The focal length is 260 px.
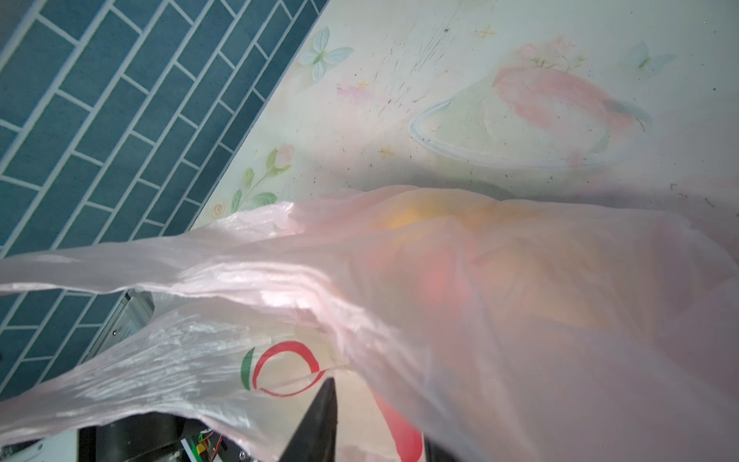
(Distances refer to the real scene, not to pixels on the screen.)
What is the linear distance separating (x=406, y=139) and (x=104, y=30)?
0.430 m

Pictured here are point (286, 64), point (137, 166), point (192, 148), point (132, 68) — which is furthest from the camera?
point (286, 64)

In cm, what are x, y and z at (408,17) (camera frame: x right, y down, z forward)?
(5.7, -35.7, 44.4)

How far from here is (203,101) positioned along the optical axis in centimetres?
47.3

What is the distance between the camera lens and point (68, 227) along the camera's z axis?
0.409 meters

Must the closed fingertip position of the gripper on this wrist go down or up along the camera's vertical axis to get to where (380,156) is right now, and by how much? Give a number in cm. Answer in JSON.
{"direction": "up", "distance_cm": 17.1}

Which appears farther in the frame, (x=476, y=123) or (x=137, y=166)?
(x=137, y=166)

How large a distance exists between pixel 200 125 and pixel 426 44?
0.426 metres

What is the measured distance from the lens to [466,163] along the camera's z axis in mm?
349

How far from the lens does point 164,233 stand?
52.2 centimetres

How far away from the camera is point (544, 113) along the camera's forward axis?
1.086 feet

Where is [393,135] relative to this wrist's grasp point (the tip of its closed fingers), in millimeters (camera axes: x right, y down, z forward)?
(30, -201, 303)

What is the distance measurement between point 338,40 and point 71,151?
0.450 meters

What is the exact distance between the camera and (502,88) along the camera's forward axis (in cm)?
35.8

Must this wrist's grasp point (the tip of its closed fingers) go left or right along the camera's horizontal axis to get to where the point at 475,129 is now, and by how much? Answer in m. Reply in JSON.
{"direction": "right", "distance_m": 0.138}

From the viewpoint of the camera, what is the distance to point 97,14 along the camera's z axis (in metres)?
0.341

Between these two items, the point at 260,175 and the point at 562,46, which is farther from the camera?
the point at 260,175

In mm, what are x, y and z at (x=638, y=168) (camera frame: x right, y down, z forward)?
(288, -76, 284)

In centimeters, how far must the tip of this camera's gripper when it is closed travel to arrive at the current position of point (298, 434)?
3.2

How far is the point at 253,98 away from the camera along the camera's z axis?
53.5cm

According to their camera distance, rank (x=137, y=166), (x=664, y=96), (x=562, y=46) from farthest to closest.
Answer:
(x=137, y=166)
(x=562, y=46)
(x=664, y=96)

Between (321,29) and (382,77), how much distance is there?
0.640ft

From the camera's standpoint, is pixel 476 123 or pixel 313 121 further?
pixel 313 121

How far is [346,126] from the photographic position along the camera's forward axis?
432 mm

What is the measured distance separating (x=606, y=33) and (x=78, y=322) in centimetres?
93.1

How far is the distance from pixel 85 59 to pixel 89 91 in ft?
0.121

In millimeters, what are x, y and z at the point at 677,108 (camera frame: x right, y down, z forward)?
(331, -137, 285)
